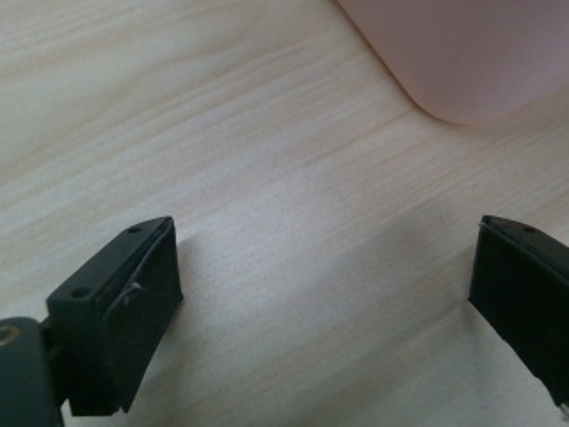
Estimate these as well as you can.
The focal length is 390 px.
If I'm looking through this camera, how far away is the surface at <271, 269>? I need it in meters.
0.11 m
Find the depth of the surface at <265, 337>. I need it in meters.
0.10 m
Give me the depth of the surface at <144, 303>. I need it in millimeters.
72 mm
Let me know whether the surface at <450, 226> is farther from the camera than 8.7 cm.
Yes
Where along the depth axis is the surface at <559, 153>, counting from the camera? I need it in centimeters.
12 cm
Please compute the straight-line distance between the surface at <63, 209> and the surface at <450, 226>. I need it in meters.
0.11 m
